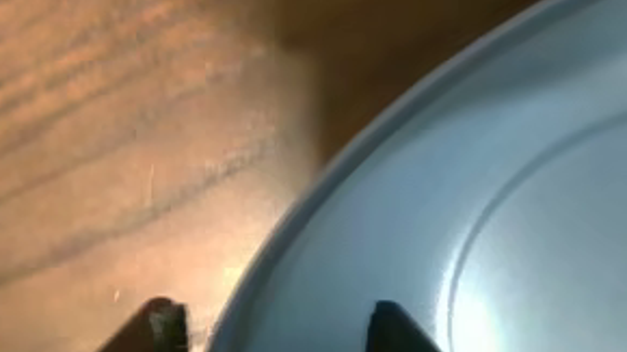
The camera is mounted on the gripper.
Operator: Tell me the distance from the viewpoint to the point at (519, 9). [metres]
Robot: 0.127 metres
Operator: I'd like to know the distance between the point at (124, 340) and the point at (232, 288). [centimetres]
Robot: 7.0 centimetres
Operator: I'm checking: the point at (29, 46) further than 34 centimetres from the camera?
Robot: nope
